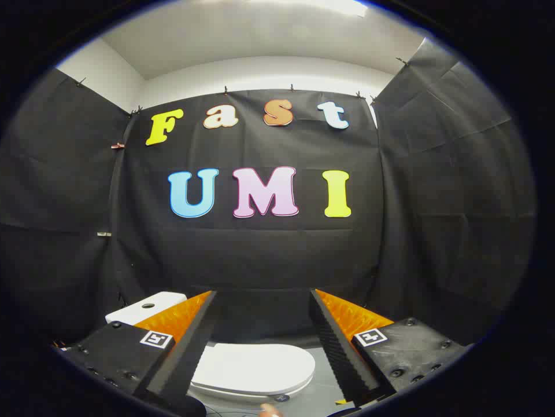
what is distance of pixel (136, 204) to the camera
A rough figure will do. Answer: about 98 centimeters
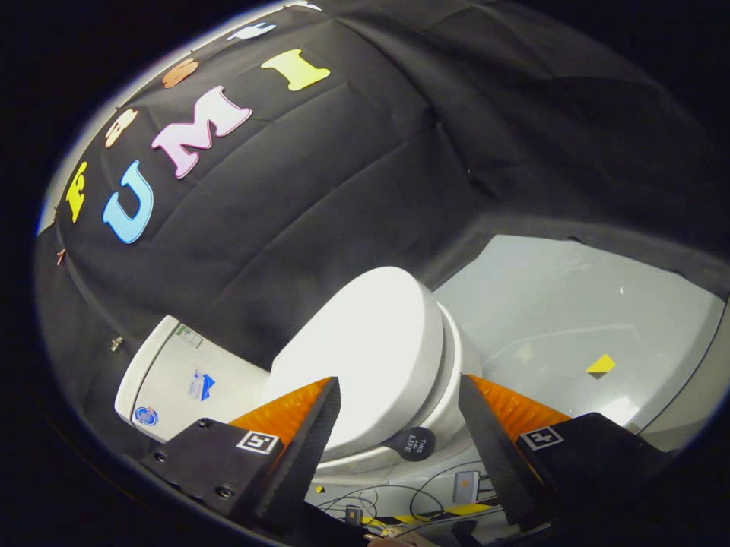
what is distance of pixel (574, 239) to the camera
A rough figure will do. Answer: about 53 centimeters
